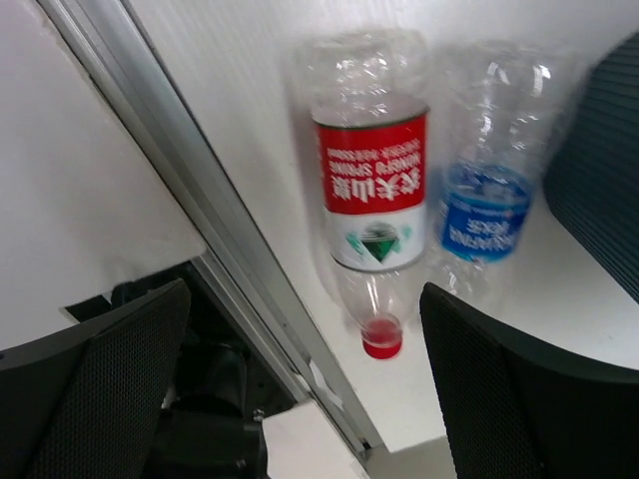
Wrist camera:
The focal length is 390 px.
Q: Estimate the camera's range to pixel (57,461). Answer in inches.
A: 3.1
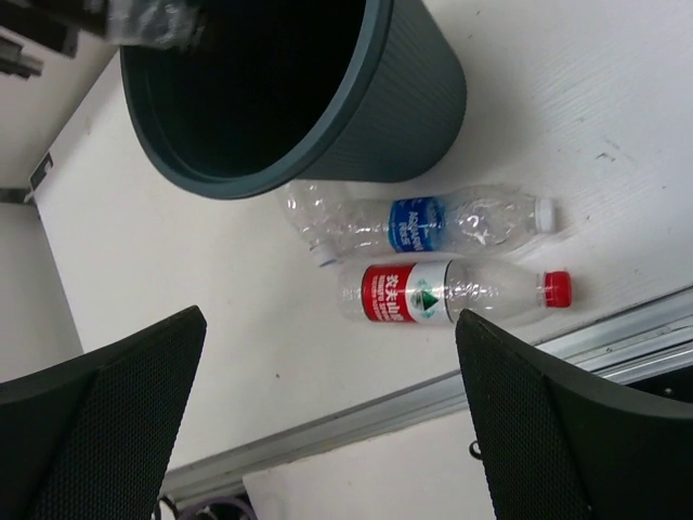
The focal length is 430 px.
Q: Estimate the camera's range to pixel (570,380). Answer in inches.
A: 3.3
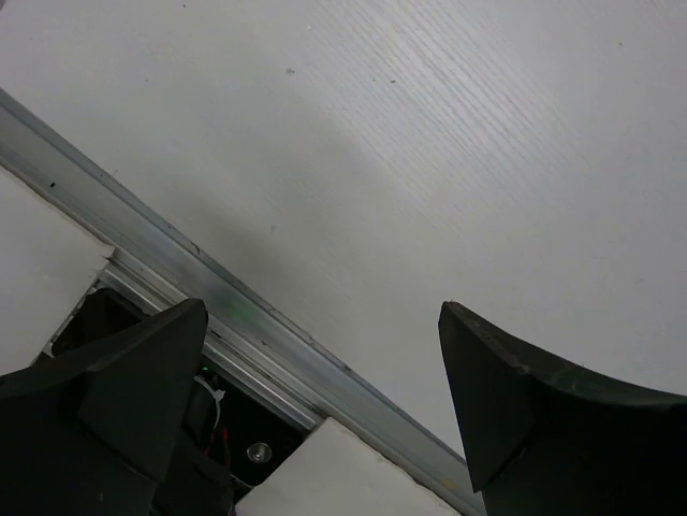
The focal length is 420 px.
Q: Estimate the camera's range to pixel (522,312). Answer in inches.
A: 12.8
